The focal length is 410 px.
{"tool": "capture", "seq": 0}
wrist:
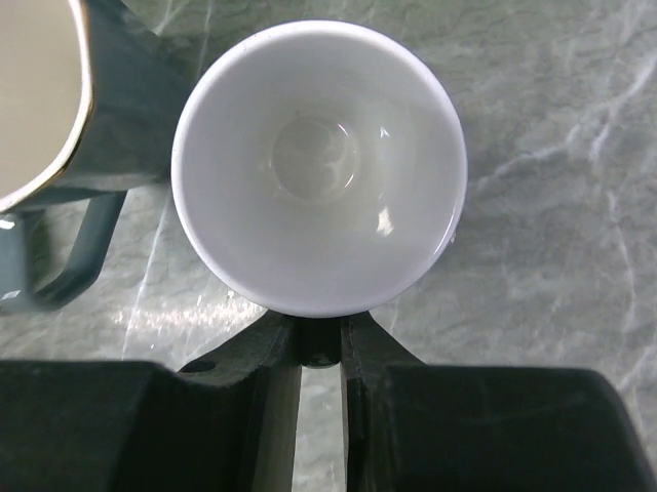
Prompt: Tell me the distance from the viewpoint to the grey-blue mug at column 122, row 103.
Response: Approximately 4.7 in.

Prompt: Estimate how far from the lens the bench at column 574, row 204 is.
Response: About 8.8 in.

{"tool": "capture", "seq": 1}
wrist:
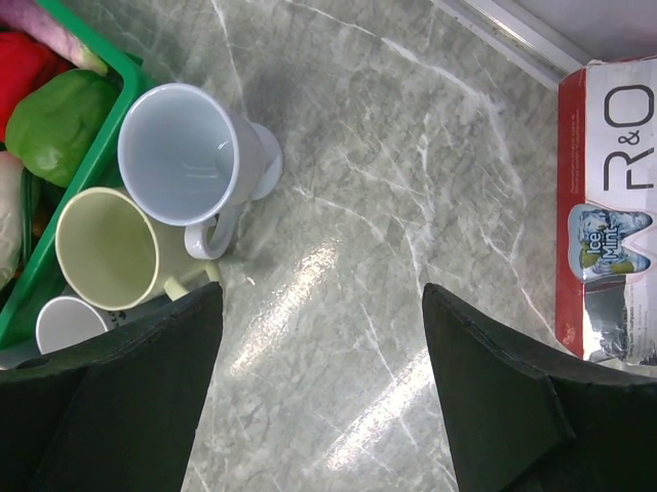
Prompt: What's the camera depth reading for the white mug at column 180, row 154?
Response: I'd say 10.8 in.

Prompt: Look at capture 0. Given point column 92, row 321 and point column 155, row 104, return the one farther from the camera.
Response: I think point column 92, row 321.

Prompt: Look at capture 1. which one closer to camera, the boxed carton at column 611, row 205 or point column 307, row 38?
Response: The boxed carton at column 611, row 205 is nearer the lens.

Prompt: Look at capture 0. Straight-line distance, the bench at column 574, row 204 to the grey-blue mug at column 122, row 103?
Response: Approximately 8.8 in.

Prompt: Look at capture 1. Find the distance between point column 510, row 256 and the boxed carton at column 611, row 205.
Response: 3.0 in or so.

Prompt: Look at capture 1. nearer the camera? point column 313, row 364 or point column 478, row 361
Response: I'd say point column 478, row 361.

